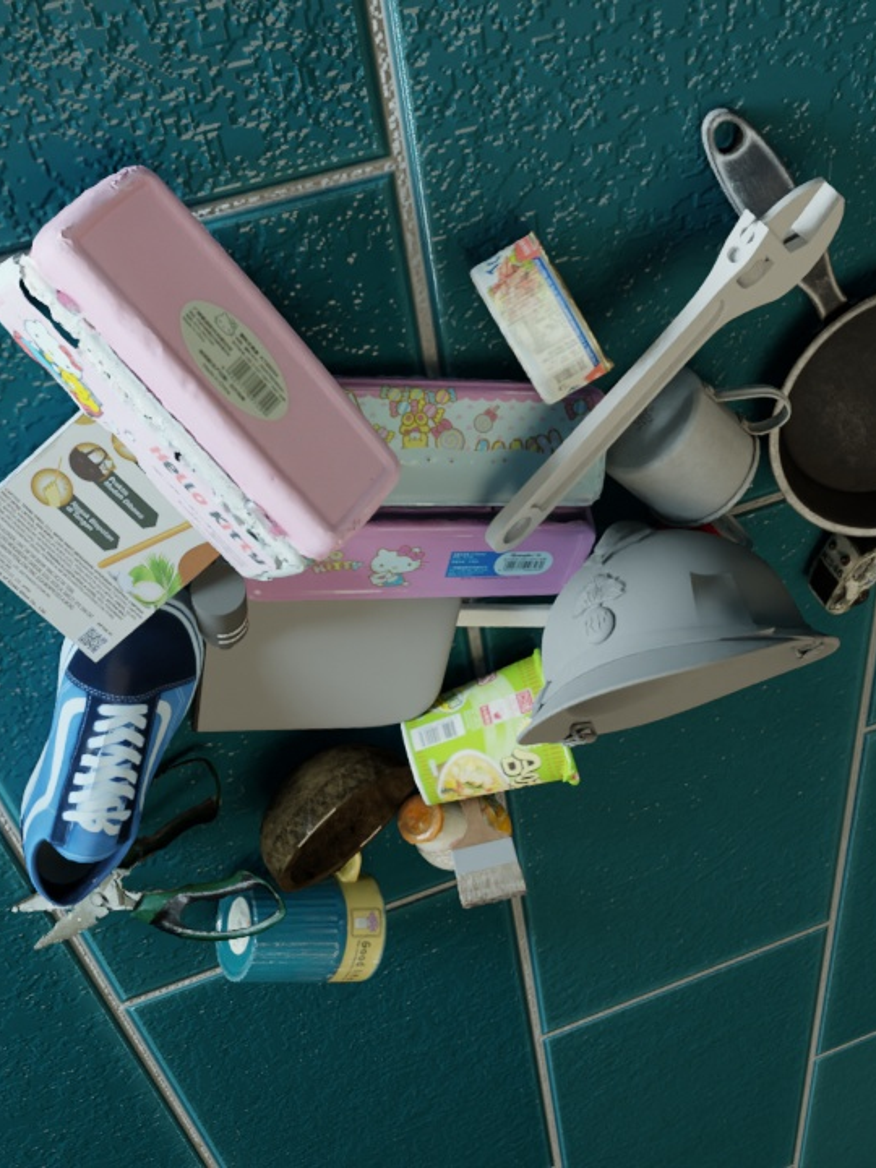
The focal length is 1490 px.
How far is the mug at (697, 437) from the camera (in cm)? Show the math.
Edge pixels: (769, 385), (664, 519)
True size across the view ≈ 10.5 cm
Size in the image = √((769 − 664)² + (519 − 385)²) = 170 px
Depth = focal length × true size ÷ size in the image = 1490 × 10.5 ÷ 170 = 92.0 cm
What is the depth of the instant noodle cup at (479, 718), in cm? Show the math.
Edge pixels: (421, 795), (570, 749)
True size across the view ≈ 11.0 cm
Size in the image = √((570 − 421)² + (795 − 749)²) = 156 px
Depth = focal length × true size ÷ size in the image = 1490 × 11.0 ÷ 156 = 105.1 cm
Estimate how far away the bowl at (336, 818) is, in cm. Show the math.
Edge pixels: (271, 878), (399, 759)
True size across the view ≈ 12.2 cm
Size in the image = √((399 − 271)² + (878 − 759)²) = 175 px
Depth = focal length × true size ÷ size in the image = 1490 × 12.2 ÷ 175 = 103.9 cm
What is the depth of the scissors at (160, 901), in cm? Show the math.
Edge pixels: (55, 920), (283, 920)
True size across the view ≈ 15.6 cm
Size in the image = 283 − 55 = 228 px
Depth = focal length × true size ÷ size in the image = 1490 × 15.6 ÷ 228 = 101.9 cm
